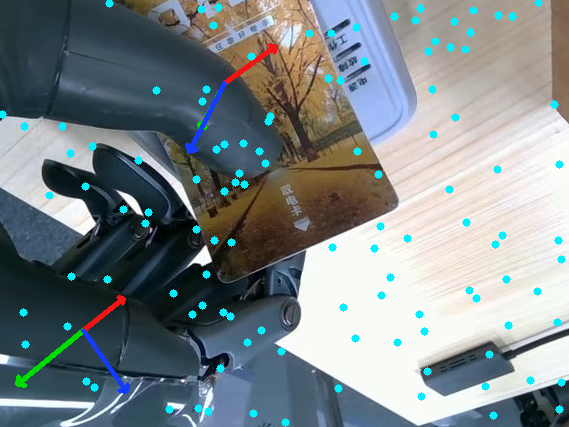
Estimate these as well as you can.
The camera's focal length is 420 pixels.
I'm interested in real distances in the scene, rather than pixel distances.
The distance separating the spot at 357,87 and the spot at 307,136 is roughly 5.0 centimeters.
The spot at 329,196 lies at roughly 13.0 centimeters from the camera.
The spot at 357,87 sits 16.7 centimeters from the camera.
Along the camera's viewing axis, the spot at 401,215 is 29.0 centimeters out.
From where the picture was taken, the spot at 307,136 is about 13.0 centimeters away.
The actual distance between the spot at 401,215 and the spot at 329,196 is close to 17.4 centimeters.
